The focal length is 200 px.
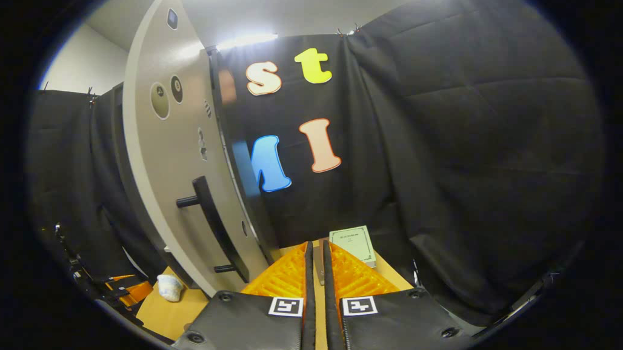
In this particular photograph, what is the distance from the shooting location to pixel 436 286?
73.4 centimetres

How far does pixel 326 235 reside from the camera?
1066 mm

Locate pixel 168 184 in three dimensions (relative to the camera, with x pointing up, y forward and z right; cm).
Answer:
(-1.2, 13.6, -12.6)

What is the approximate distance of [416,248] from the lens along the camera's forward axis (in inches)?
33.59

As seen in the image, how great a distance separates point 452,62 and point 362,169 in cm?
76.3

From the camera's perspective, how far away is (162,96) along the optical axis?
0.449 ft

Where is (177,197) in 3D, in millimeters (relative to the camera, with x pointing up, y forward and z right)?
(-26, 149, -125)

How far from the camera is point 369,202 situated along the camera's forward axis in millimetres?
1044

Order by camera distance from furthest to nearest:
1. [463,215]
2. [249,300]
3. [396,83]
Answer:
[396,83]
[463,215]
[249,300]

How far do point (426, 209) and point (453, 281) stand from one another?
49.7 cm

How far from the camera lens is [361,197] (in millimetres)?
1047

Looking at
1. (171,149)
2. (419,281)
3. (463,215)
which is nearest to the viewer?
(171,149)

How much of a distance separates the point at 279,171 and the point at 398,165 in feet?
1.939

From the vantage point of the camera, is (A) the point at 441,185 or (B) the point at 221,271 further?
(A) the point at 441,185

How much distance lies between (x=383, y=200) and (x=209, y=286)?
1.020 meters

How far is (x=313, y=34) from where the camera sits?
0.936 meters

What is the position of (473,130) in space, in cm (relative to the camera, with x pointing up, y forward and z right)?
(18.2, 53.6, 62.9)

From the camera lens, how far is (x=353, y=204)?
3.545 ft

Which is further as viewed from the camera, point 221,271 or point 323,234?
point 323,234

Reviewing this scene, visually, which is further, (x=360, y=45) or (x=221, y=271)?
(x=360, y=45)

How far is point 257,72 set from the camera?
2.861ft

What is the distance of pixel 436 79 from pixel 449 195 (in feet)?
1.903
